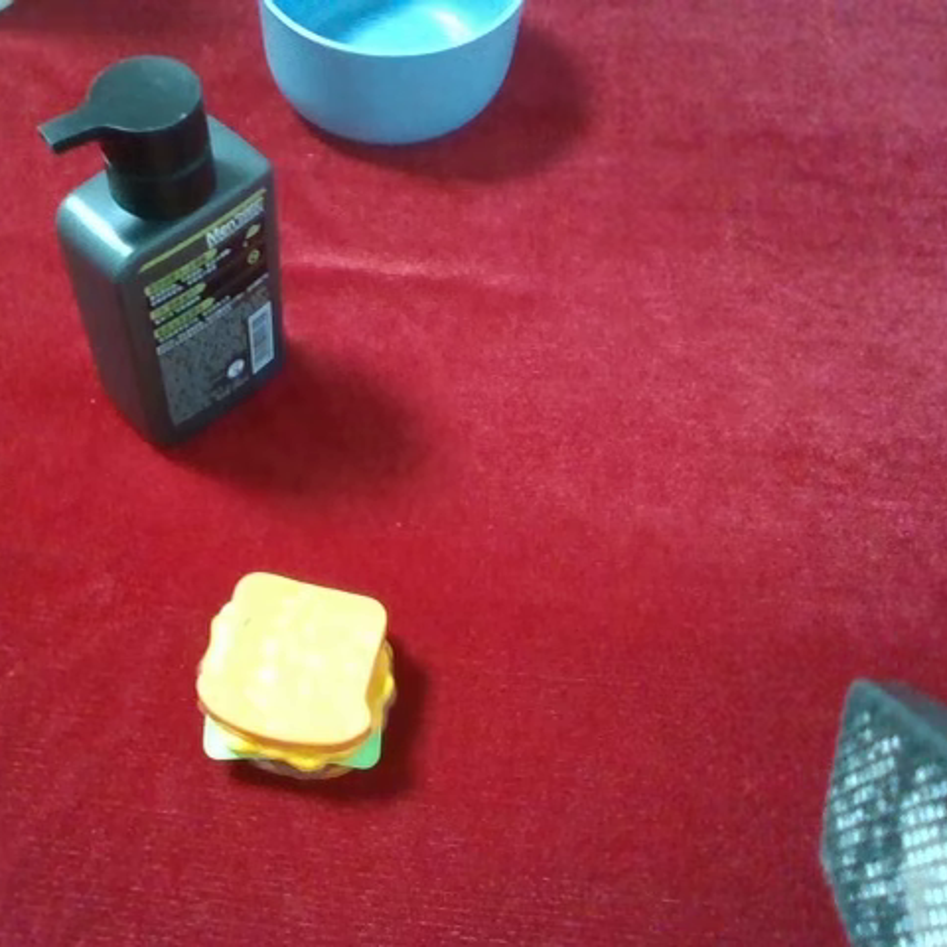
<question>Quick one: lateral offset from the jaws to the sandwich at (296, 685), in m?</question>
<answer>0.012m left.</answer>
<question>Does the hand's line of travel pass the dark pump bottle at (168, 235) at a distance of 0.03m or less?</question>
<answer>Nope</answer>
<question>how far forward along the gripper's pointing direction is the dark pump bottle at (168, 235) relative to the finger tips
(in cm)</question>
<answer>Around 25.1cm forward.</answer>
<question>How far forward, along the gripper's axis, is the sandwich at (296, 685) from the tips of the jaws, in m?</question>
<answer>About 0.201m.</answer>
